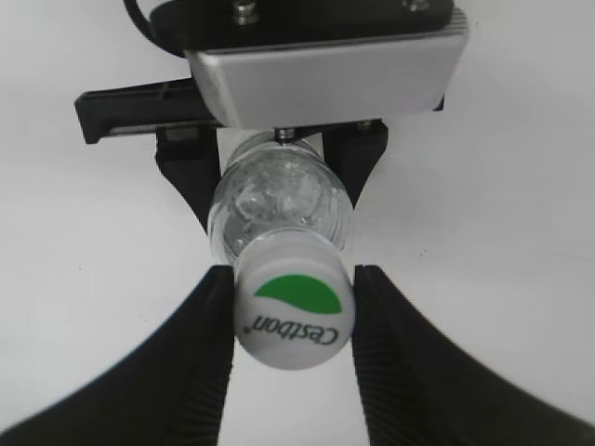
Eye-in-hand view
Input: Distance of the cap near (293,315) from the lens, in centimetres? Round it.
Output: Approximately 11 cm.
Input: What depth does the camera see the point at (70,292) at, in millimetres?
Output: Approximately 280 mm.
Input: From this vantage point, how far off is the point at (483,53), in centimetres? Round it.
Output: Approximately 27 cm.
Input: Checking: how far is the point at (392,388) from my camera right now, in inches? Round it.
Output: Approximately 3 in.
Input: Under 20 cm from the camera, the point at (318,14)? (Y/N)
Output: Y.
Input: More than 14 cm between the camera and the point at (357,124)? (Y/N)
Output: Y.
